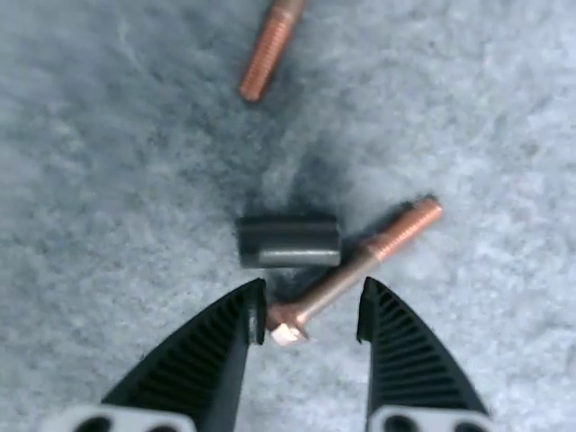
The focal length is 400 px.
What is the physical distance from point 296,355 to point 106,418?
86 millimetres

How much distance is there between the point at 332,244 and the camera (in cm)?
13.3

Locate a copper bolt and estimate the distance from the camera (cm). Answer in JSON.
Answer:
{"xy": [360, 264], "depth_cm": 13.9}

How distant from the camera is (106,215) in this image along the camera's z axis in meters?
0.14

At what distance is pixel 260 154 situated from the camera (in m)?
0.14

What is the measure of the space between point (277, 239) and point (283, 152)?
0.099ft

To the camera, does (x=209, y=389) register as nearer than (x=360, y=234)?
Yes

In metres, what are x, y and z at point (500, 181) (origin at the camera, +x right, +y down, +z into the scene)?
(0.071, -0.012, 0.143)

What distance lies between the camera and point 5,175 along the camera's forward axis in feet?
0.44

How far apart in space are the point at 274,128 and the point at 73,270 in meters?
0.09

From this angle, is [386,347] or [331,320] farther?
[331,320]

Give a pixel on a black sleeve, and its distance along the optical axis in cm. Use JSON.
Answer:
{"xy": [289, 242], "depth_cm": 13.1}

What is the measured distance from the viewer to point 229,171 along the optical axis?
138 mm

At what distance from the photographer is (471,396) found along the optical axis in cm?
8.3

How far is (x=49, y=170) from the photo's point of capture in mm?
136

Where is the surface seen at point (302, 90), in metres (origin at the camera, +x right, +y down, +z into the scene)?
(0.002, -0.042, 0.136)

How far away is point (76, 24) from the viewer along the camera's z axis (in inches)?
5.09

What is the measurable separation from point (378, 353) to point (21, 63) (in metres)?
0.14
